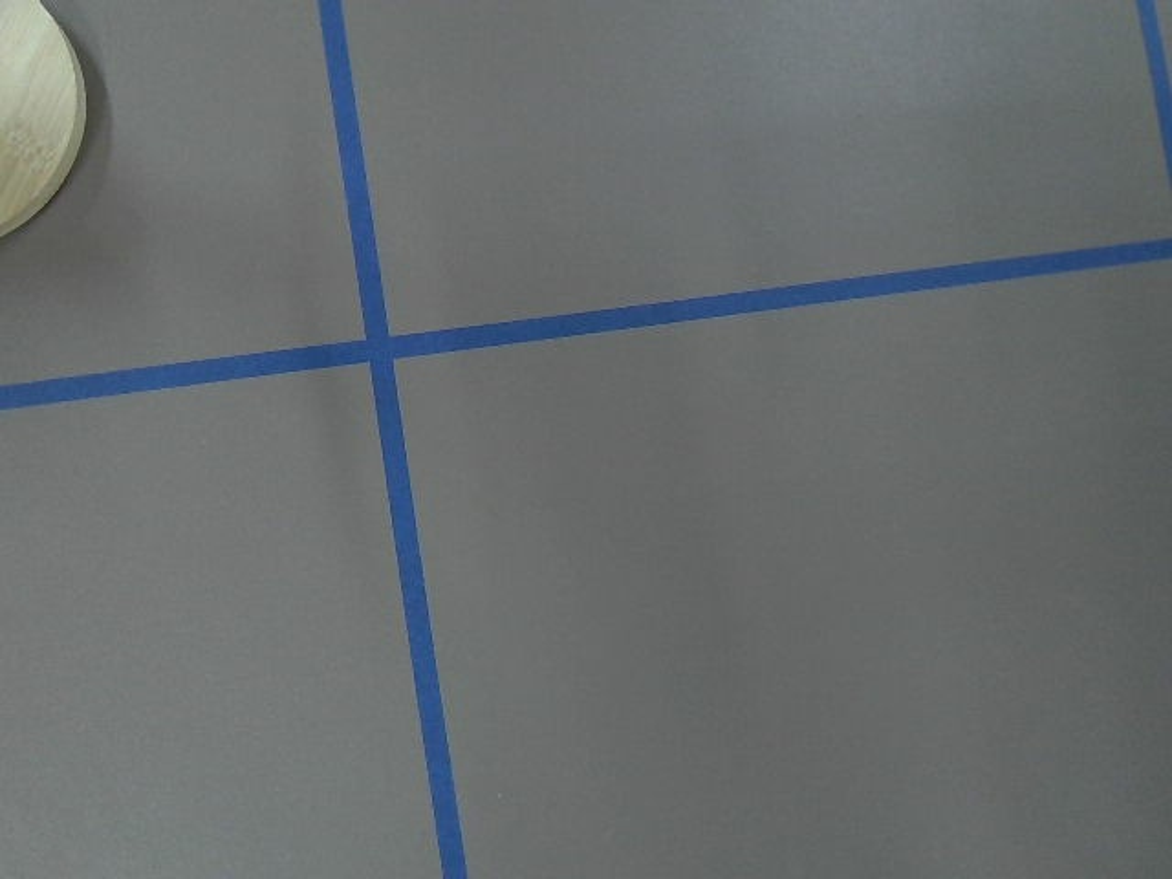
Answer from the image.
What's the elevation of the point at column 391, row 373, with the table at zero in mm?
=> around 0 mm
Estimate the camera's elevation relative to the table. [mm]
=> around 375 mm
